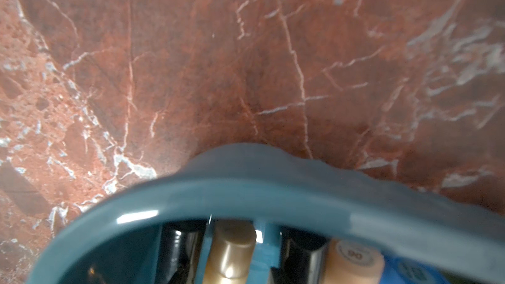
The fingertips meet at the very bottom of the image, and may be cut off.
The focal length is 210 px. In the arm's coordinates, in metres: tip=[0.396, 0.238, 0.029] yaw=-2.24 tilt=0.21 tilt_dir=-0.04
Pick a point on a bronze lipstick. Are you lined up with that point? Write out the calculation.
Bronze lipstick: pixel (228, 266)
Spot straight below the gripper: (229, 276)
Offset right in the picture ≈ -0.001 m
Offset up in the picture ≈ 0.006 m
Picture right, in the arm's axes = (cos(yaw), sin(yaw)) = (cos(-2.24), sin(-2.24)) = (-0.620, -0.784)
Picture up, in the arm's axes = (-sin(yaw), cos(yaw)) = (0.784, -0.620)
Move = offset right × picture right + offset up × picture up = -0.001 × (-0.620, -0.784) + 0.006 × (0.784, -0.620) = (0.005, -0.003) m
Goal = tip + move = (0.396, 0.238) + (0.005, -0.003) = (0.401, 0.235) m
Length of the move = √(0.005² + (-0.003)²) = 0.006 m
Lined up (within 0.02 m)? 0.006 < 0.02, so yes
